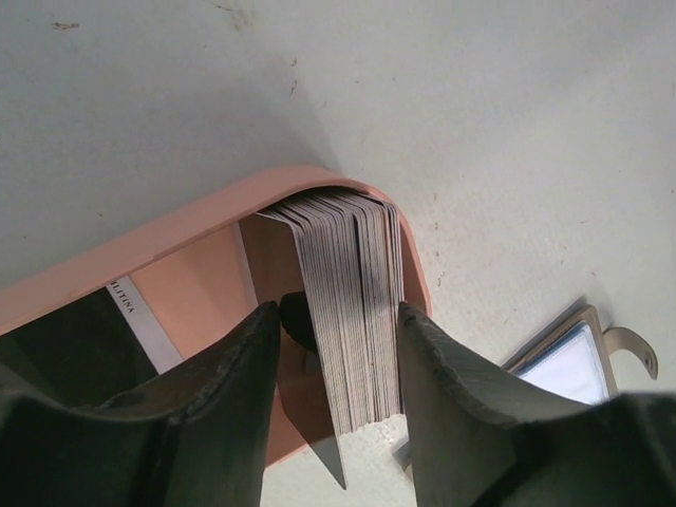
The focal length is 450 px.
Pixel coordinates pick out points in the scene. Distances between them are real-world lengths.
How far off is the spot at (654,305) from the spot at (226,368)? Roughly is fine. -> 346 mm
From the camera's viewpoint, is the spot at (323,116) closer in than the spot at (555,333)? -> Yes
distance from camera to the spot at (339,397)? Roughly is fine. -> 151 mm
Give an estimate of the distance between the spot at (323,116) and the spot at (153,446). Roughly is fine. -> 156 mm
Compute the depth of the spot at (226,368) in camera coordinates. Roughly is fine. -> 89 mm
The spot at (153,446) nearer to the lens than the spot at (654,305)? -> Yes
